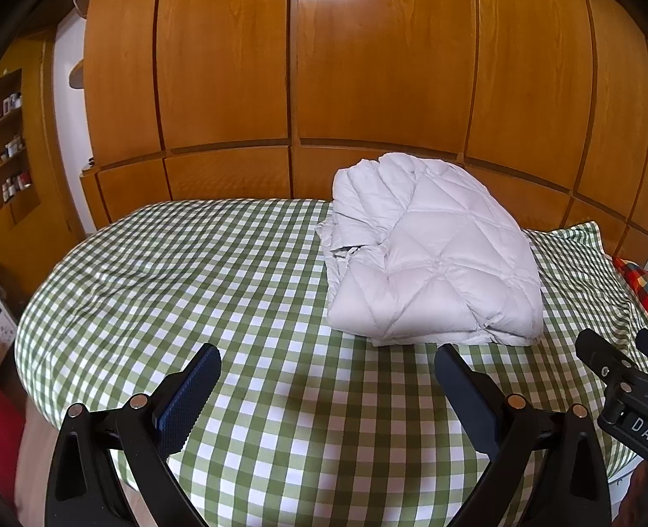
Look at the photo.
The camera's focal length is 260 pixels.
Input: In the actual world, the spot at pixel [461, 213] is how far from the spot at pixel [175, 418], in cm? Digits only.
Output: 32.2
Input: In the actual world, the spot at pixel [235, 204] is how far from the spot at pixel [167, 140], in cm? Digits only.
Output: 27.5
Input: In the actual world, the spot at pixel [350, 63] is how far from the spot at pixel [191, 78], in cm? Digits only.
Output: 35.4
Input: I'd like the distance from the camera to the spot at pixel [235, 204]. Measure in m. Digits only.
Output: 0.571
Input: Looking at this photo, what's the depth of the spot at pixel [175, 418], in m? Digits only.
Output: 0.065
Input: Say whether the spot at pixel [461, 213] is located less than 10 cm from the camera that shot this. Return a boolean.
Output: False
